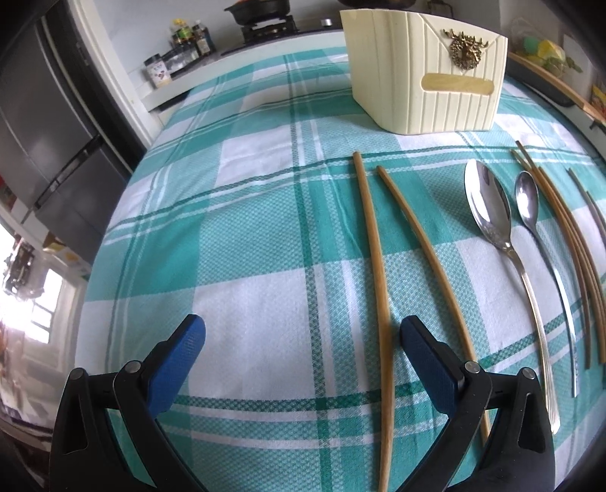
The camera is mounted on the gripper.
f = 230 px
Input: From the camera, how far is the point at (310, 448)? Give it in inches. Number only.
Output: 3.4
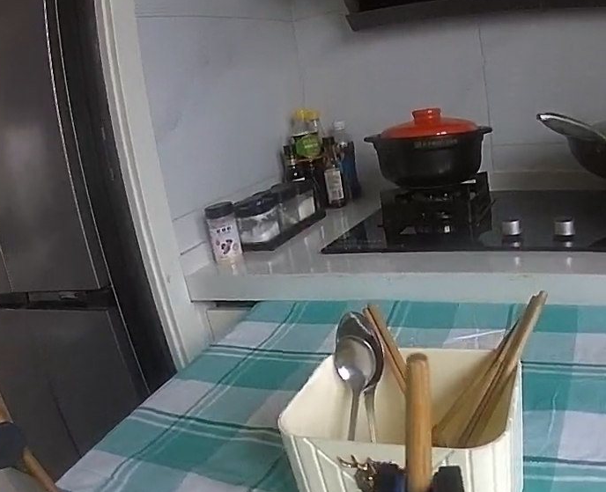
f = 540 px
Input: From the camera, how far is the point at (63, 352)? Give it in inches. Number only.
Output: 49.4
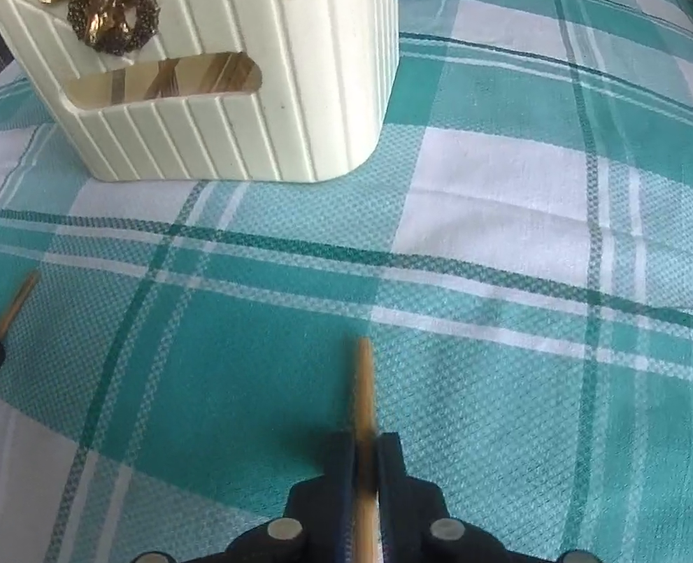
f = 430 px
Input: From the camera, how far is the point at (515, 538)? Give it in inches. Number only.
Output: 4.1
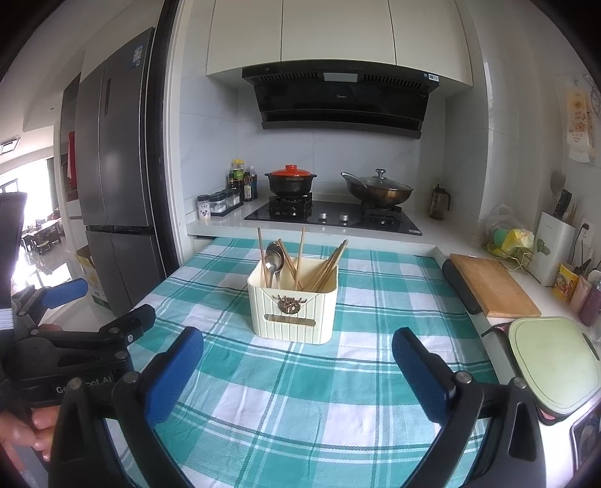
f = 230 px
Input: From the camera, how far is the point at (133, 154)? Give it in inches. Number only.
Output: 30.8
